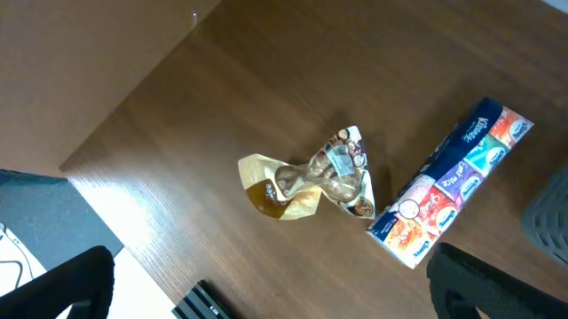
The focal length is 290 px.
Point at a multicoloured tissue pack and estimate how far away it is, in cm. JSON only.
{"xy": [414, 221], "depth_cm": 39.6}
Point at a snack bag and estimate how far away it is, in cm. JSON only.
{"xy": [285, 186], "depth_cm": 44.3}
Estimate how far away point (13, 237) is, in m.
1.37
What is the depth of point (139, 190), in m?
0.52
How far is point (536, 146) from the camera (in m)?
0.45
